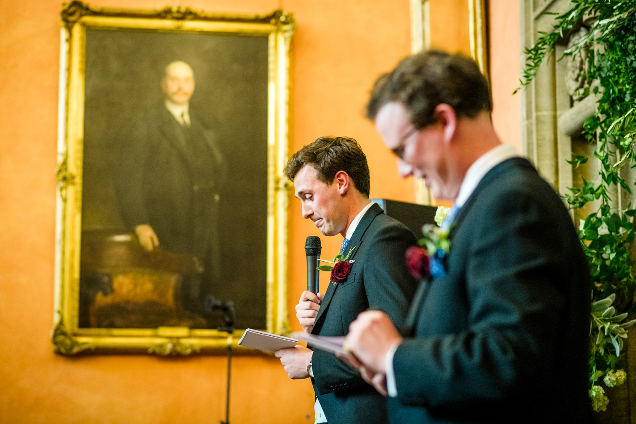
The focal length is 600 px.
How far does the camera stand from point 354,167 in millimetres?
2617

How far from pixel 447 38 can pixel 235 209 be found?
7.74ft

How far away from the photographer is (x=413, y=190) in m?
5.23

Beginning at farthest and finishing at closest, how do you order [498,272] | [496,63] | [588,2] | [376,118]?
[496,63], [588,2], [376,118], [498,272]

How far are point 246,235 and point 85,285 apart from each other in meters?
1.38

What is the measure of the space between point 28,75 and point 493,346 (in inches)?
203

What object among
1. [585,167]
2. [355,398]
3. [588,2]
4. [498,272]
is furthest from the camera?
[585,167]

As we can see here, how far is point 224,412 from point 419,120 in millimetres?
4171

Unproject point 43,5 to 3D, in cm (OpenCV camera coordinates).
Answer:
(-239, -180, 526)

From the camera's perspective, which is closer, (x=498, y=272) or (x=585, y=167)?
(x=498, y=272)

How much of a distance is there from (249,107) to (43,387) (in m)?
2.85

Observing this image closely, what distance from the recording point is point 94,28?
5.18 metres

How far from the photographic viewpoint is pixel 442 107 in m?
1.29

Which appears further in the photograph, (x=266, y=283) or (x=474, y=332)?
(x=266, y=283)

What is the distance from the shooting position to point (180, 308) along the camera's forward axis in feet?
16.3

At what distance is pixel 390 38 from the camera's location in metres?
5.36

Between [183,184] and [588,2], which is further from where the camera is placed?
[183,184]

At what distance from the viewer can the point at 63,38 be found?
203 inches

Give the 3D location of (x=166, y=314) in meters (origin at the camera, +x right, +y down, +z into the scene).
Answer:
(-1.24, 0.84, 4.95)

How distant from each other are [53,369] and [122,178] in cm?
165

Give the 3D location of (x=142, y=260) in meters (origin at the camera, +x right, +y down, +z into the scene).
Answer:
(-1.45, 0.41, 5.00)

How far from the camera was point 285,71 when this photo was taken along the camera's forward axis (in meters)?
5.21

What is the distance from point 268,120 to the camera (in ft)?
17.0
